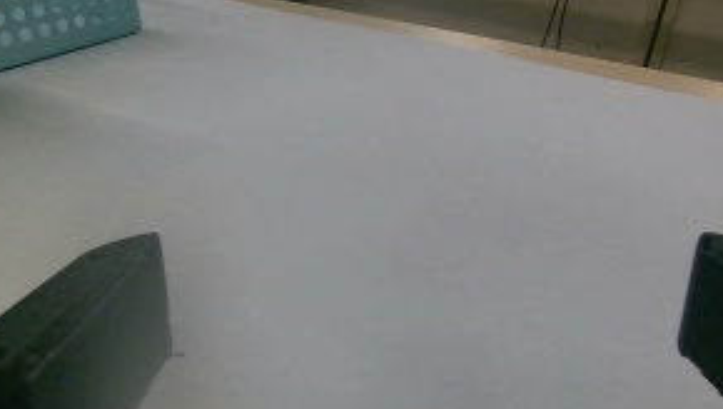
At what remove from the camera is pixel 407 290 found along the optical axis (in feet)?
0.719

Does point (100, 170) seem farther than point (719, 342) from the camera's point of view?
Yes

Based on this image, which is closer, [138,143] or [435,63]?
[138,143]

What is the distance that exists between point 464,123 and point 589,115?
0.275ft

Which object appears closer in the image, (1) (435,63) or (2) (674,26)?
(1) (435,63)

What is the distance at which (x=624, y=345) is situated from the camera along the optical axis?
0.195 metres

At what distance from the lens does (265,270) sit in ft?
0.760

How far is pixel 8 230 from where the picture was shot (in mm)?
254

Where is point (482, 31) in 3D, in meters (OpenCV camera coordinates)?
(0.348, -0.498, 1.560)

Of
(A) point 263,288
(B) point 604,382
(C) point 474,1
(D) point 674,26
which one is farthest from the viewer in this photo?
(C) point 474,1

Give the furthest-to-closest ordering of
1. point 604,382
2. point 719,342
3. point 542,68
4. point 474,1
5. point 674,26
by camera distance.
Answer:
point 474,1
point 674,26
point 542,68
point 604,382
point 719,342

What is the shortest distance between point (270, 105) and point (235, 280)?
175 millimetres

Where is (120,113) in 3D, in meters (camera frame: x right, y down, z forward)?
(-0.159, -0.060, 0.363)

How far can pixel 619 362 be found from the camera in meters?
0.189

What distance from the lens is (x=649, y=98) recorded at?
1.230 ft

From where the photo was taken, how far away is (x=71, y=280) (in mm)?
74

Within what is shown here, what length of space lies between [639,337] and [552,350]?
0.035 m

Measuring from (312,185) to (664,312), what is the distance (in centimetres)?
17.2

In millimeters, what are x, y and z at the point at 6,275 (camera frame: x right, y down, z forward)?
(-149, 30, 228)

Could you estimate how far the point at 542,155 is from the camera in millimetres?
311

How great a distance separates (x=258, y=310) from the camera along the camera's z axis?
0.212m

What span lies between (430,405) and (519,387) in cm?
3.2

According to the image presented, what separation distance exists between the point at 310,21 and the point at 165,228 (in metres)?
0.337
